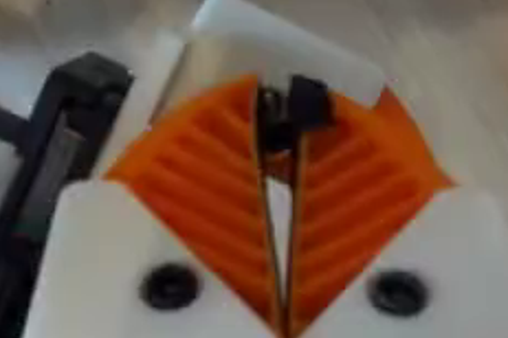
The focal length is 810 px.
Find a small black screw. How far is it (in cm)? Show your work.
Pixel: (172, 284)
Edge pixels: (141, 287), (201, 287)
Apparent size = 201 - 141 = 60 px
Actual size: about 1.0 cm
Distance from the camera = focal length * actual size / apparent size = 810 * 1.0 / 60 = 13.5 cm
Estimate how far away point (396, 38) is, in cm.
38.4
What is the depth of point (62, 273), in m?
0.140
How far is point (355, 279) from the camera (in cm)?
14.2
